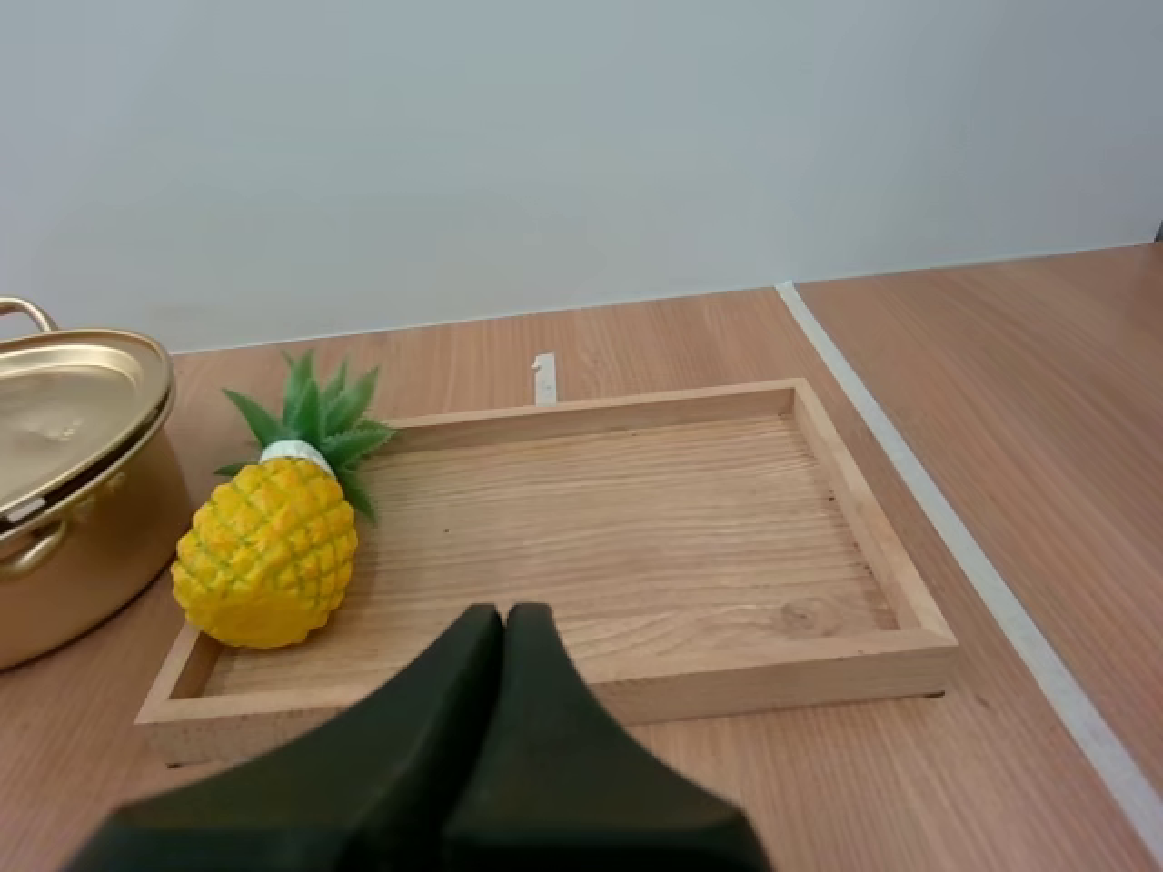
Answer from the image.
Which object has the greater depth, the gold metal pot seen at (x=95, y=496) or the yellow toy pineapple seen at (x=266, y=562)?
Between the gold metal pot seen at (x=95, y=496) and the yellow toy pineapple seen at (x=266, y=562), the one lying at greater depth is the gold metal pot.

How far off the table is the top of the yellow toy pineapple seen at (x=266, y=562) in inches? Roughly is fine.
The top of the yellow toy pineapple seen at (x=266, y=562) is 3 inches above the table.

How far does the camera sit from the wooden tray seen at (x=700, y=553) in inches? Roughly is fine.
Looking through the camera, the wooden tray seen at (x=700, y=553) is about 11 inches away.

